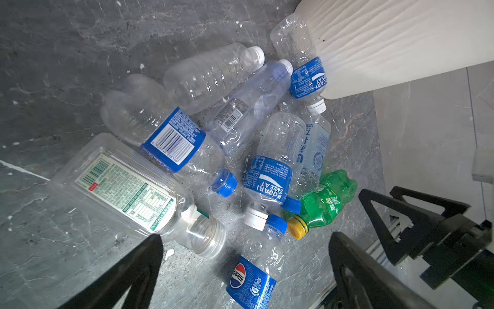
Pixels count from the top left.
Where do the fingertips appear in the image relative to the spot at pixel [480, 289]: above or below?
above
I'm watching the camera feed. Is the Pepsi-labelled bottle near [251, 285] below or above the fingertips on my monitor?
below
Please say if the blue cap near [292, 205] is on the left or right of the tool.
right
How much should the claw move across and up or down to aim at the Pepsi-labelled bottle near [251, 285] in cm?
right 0.7; down 15.4
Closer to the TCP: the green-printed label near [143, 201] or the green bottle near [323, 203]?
green-printed label
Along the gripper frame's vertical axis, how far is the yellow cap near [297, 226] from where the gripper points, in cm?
down 14.5
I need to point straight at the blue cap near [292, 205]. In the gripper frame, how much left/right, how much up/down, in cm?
right 7.4; down 11.3
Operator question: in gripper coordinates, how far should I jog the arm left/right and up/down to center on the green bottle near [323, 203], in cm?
right 13.2; down 12.4
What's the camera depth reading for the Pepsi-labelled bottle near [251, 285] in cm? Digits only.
21.5
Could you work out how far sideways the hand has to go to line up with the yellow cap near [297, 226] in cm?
right 8.4
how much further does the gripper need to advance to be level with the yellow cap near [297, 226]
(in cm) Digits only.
13.2
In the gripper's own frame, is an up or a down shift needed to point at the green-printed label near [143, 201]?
down
